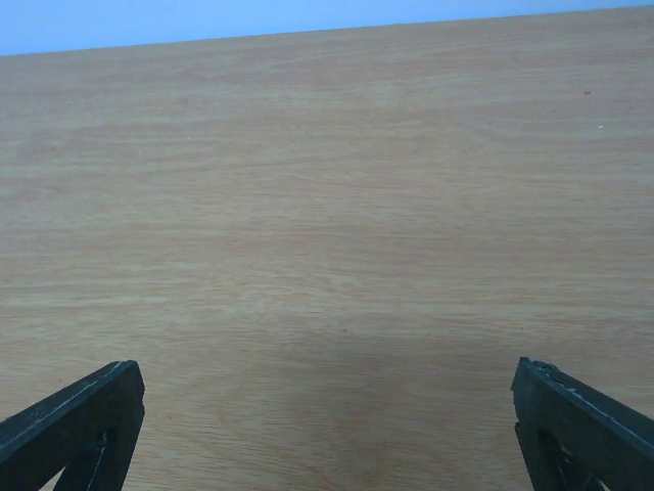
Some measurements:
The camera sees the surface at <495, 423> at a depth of 0.146 metres.
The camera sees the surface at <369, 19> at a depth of 0.384 metres.
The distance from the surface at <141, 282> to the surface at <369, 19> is 0.325 metres.
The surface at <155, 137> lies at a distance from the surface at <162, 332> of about 0.170 metres.
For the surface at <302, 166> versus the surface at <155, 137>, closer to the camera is the surface at <302, 166>.
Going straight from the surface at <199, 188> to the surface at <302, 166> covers 0.066 metres.
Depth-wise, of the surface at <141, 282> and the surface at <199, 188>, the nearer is the surface at <141, 282>.
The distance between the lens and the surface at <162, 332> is 0.186 metres.
